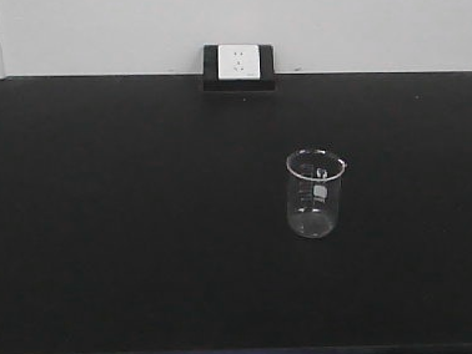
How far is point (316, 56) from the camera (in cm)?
131.7
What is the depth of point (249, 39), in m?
1.30
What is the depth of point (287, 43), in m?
1.30
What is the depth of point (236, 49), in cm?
129.3
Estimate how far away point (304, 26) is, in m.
1.29
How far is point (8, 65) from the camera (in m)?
1.31
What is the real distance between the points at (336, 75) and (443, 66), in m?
0.23
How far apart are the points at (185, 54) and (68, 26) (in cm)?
24.4
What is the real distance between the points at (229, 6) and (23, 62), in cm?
45.0
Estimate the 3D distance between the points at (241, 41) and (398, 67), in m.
0.34
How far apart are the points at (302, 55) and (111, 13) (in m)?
0.40
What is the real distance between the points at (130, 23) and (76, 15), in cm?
10.8
